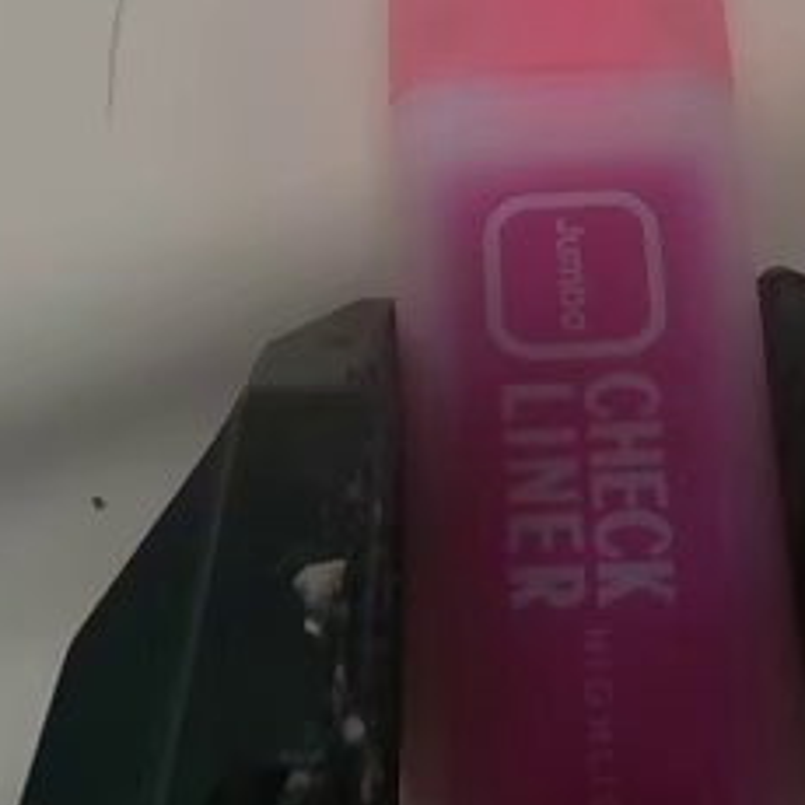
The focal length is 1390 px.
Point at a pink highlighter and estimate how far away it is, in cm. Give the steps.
Location: (607, 708)
Opposite edges: (410, 386), (760, 377)
Size in the image = sqrt((760 - 410)**2 + (386 - 377)**2) = 350 px
Actual size ~ 2.1 cm
Depth = focal length * actual size / size in the image = 1390 * 2.1 / 350 = 8.3 cm
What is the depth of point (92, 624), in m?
0.064
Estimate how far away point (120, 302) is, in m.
0.108
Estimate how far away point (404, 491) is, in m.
0.084
